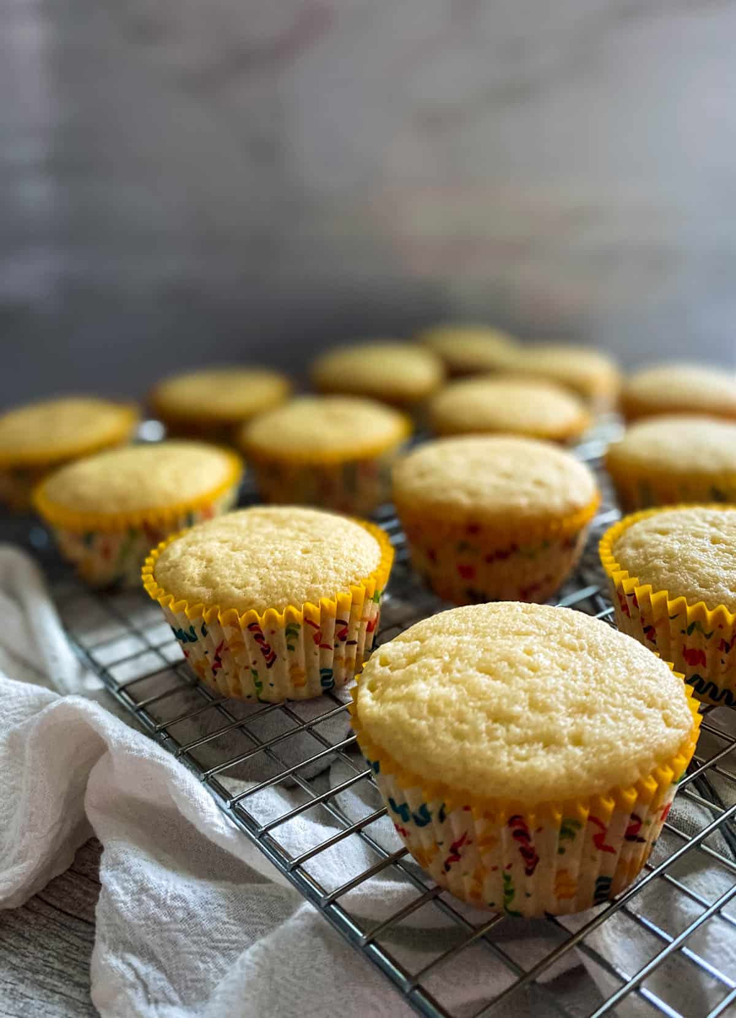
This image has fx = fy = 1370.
Could you tell me the width of the cupcake @ <523, 752>?
1. 6.7 cm
2. 14.0 cm
1. 6.7 cm
